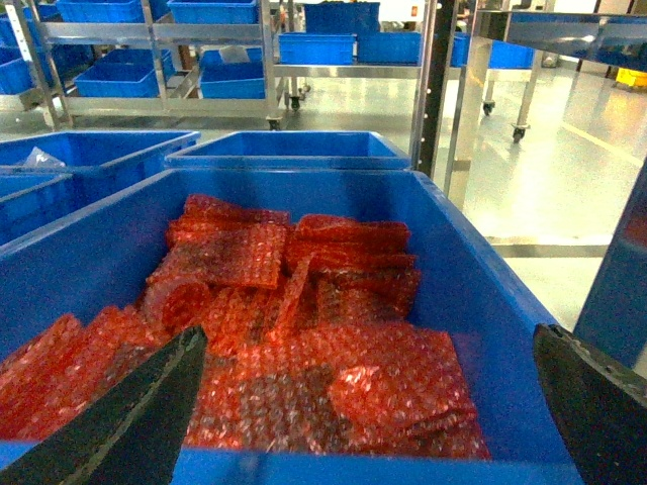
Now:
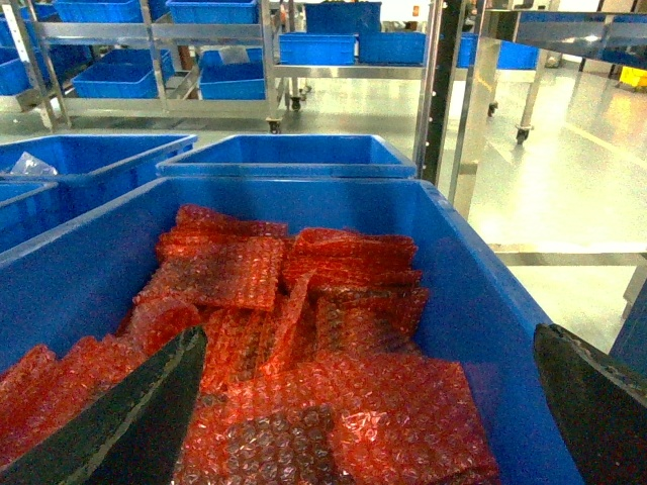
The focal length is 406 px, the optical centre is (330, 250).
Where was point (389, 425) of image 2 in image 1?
[382, 377]
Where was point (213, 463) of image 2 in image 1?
[226, 410]
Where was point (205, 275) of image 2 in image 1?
[213, 257]
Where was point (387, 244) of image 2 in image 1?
[383, 229]
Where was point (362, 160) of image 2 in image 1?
[359, 153]
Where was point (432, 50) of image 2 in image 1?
[426, 48]
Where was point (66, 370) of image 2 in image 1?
[94, 332]
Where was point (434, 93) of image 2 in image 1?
[428, 90]
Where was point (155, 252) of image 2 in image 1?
[165, 237]
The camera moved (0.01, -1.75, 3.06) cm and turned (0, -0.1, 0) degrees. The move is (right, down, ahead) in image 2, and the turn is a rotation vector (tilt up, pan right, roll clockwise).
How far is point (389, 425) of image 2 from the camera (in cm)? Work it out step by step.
In image 1: (382, 377)
Lens distortion: small
Corrected for the turn = (382, 377) rotated by (0, 0.1, 0) degrees = (383, 377)
Shift in y = 377 - 425 = -48 px
Pixels from centre = 377 - 250 = 127 px
Depth = (focal length * move down - pixels from centre * move ahead) / shift = (406 * (-1.75) - 127 * 3.06) / (-48) = (-710.5 - 388.62) / (-48) = -1099.12 / (-48) = 22.9 cm
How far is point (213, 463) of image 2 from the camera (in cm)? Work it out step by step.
In image 1: (226, 410)
Lens distortion: small
Corrected for the turn = (226, 410) rotated by (0, 0.1, 0) degrees = (227, 410)
Shift in y = 410 - 463 = -53 px
Pixels from centre = 410 - 250 = 160 px
Depth = (focal length * move down - pixels from centre * move ahead) / shift = (406 * (-1.75) - 160 * 3.06) / (-53) = (-710.5 - 489.6) / (-53) = -1200.1 / (-53) = 22.6 cm
